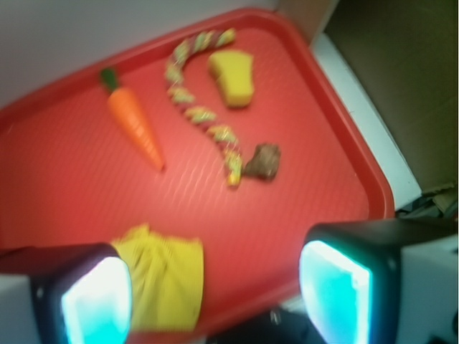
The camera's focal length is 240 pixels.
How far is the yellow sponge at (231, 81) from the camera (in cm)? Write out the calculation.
True size ≈ 6.1 cm
Opposite edges: (230, 49), (233, 107)
Size in pixels = √((233 − 230)² + (107 − 49)²) = 58 px
Distance from the camera = focal length × true size / size in pixels = 240 × 6.1 / 58 = 25.2 cm
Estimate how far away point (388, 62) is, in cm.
22.6
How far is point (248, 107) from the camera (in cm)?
25.9
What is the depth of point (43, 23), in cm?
19.9
